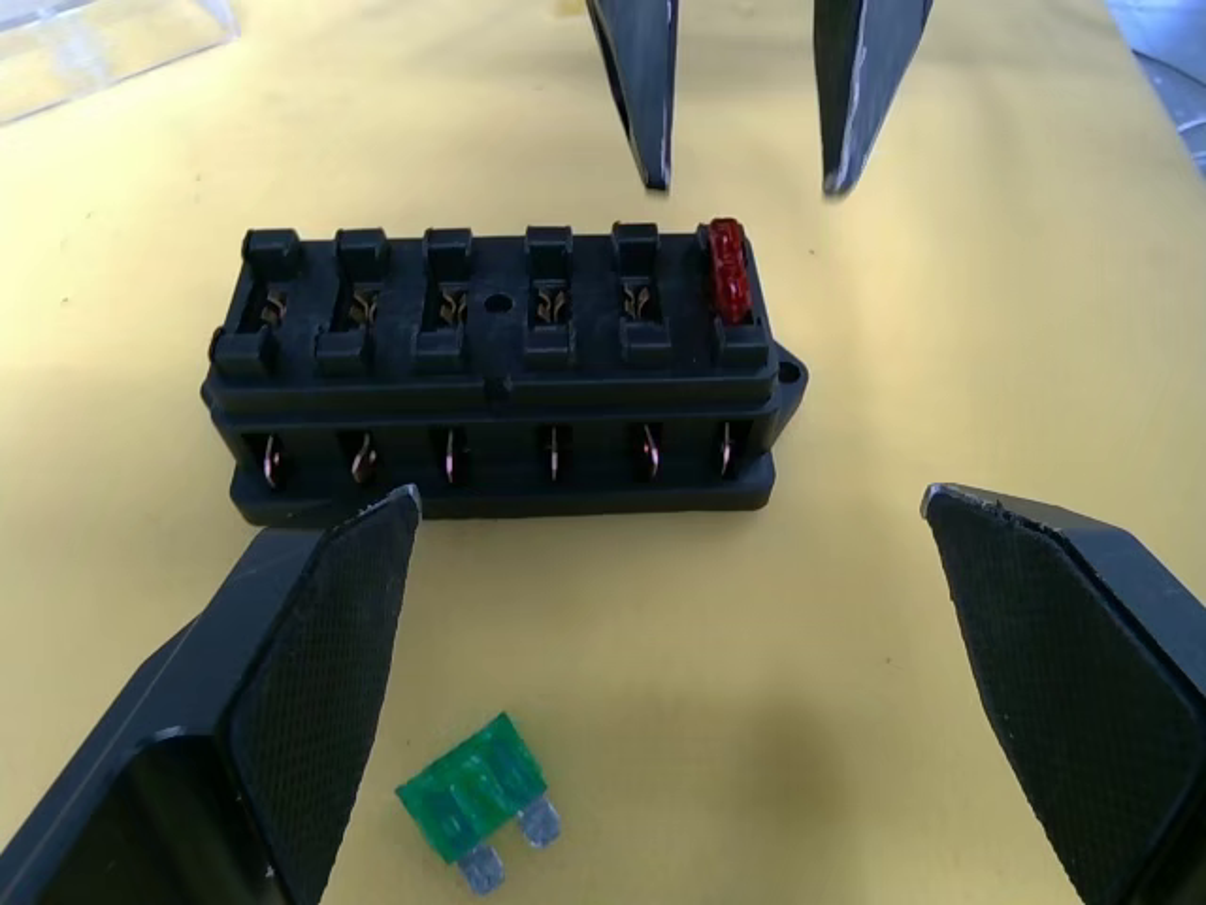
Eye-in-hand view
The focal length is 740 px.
Which one, the red translucent fuse at (726, 236) or the green blade fuse at (483, 783), is not the rightmost of the two?
(A) the red translucent fuse
(B) the green blade fuse

B

If the image were rotated 180 degrees, which side of the red translucent fuse at (726, 236) would the green blade fuse at (483, 783) be on, right or left?
(A) left
(B) right

B

